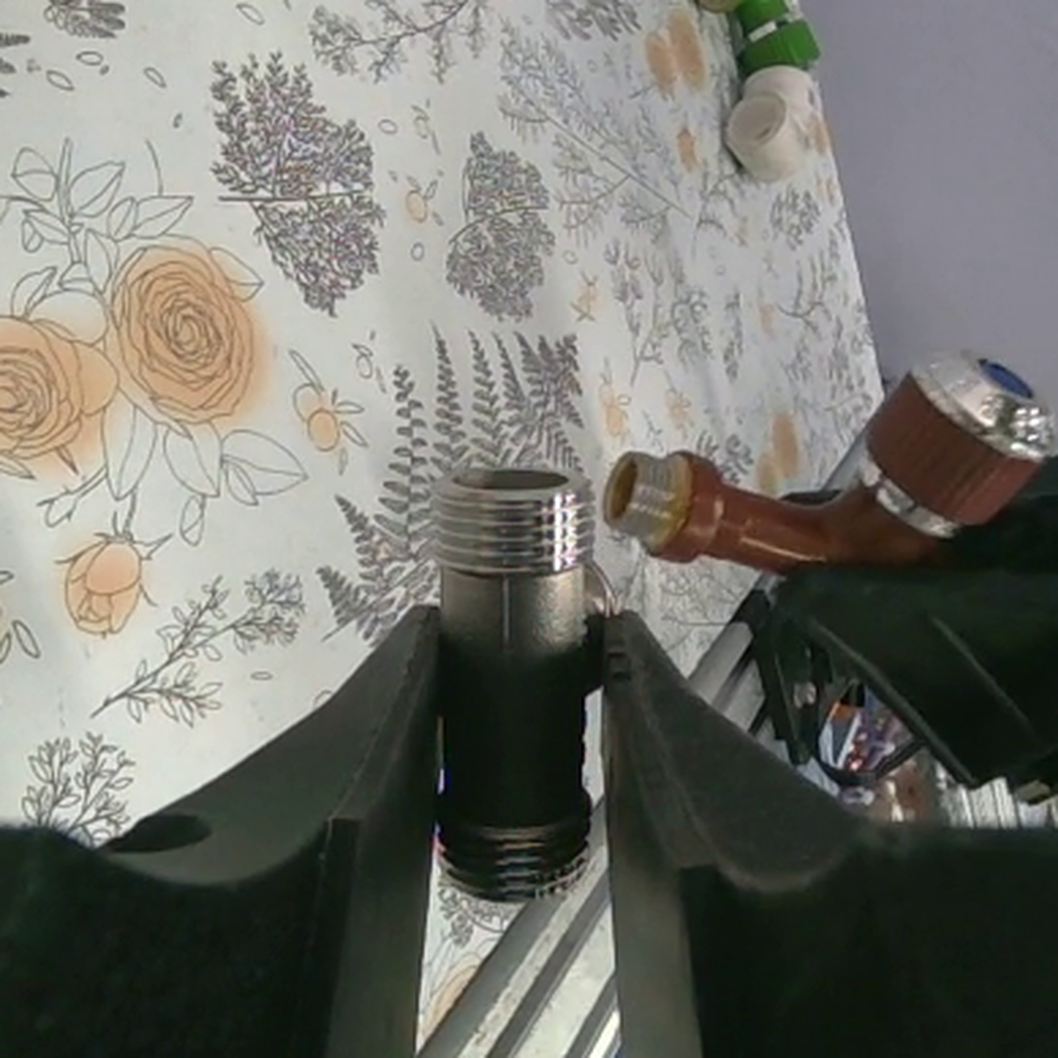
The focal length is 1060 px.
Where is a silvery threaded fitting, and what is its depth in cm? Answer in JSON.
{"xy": [512, 526], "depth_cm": 12.1}
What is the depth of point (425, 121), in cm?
31.0
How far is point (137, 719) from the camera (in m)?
0.203
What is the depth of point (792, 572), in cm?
26.4
